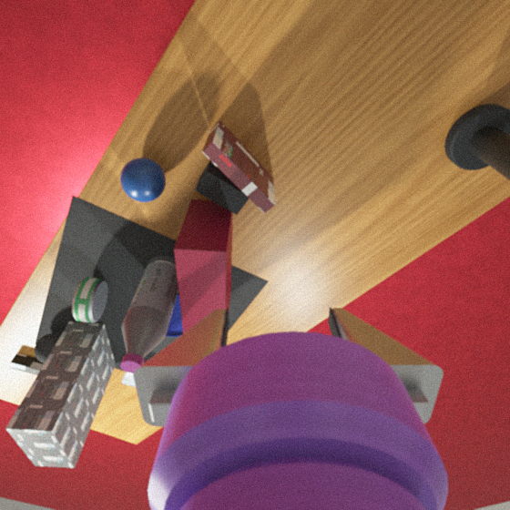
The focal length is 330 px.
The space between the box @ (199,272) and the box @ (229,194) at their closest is 0.5 cm.
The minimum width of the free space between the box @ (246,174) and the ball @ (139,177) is 8.9 cm.
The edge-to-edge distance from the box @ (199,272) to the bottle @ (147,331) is 2.4 cm.
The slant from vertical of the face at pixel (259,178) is 0 degrees.
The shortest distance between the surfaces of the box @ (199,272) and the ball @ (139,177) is 4.5 cm.
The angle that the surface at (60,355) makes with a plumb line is 0 degrees.
